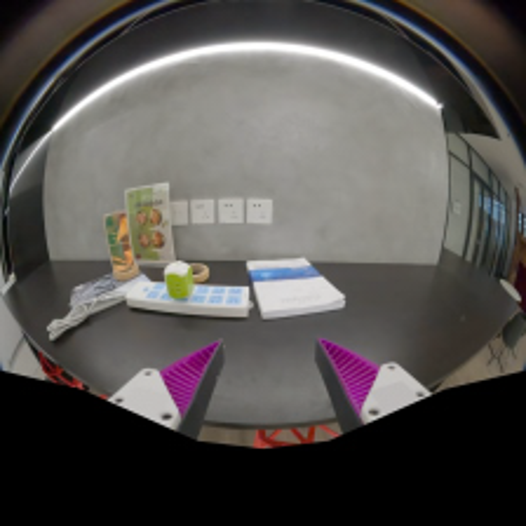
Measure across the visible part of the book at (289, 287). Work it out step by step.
Physical span ≈ 21.9 cm
Edges: (253, 290), (331, 285)
Apparent span = √((331 − 253)² + (290 − 285)²) = 78 px
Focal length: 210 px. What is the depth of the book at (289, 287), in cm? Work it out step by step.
Depth = focal length × physical span / apparent span = 210 × 21.9 / 78 = 59.0 cm
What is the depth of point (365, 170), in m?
0.659
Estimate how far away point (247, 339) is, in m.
0.390
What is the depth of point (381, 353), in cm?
33.0
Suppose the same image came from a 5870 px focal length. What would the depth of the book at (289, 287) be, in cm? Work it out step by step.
Depth = focal length × physical span / apparent span = 5870 × 21.9 / 78 = 1648.1 cm
